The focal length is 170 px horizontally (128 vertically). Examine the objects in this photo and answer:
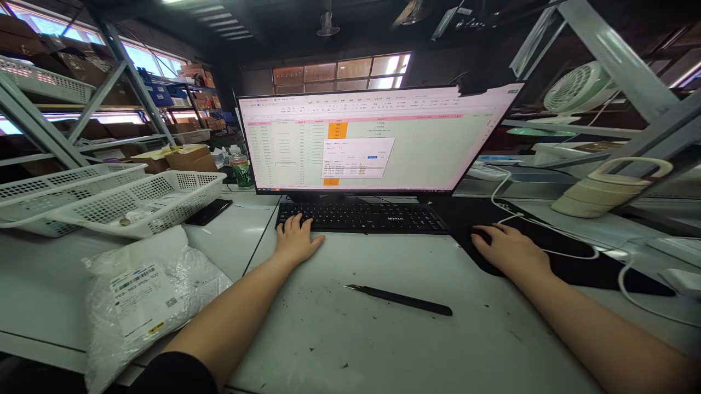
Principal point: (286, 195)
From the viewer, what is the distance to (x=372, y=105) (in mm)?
352

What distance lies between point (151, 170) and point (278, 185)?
2.086 ft

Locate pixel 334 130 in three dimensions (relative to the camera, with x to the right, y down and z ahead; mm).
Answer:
(108, -195, 392)

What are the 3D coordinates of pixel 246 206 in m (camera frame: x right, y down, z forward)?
(-0.147, 0.053, 0.627)

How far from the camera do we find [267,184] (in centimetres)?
51.4

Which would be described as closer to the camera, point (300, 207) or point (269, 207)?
point (300, 207)

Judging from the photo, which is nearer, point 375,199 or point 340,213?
point 340,213

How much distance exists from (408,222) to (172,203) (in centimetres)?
66.3

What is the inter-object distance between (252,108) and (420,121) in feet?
1.192

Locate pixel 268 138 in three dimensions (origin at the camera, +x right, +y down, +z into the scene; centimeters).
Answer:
(-4.7, -18.4, 42.2)

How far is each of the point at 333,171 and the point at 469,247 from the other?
1.272 ft

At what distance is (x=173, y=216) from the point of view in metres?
0.510

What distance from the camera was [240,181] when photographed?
744 mm

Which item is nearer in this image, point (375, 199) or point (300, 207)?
point (300, 207)

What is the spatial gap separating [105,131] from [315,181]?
3.188 m

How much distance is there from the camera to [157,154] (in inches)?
30.56

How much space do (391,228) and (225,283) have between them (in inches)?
16.73

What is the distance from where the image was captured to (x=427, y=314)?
0.907 feet

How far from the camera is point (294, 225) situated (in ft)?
1.407

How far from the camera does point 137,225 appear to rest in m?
0.422

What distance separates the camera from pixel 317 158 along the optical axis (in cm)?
44.3
